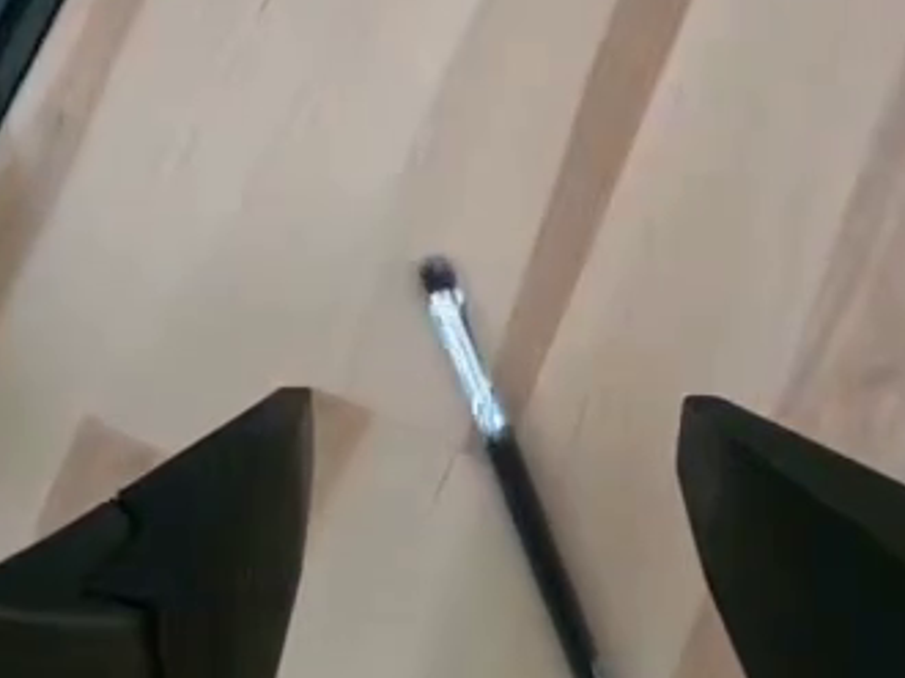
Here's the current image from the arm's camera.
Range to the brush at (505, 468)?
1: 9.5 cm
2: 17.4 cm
2
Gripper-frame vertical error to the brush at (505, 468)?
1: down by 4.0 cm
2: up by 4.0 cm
1
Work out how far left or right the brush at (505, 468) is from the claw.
Right by 0.6 cm.
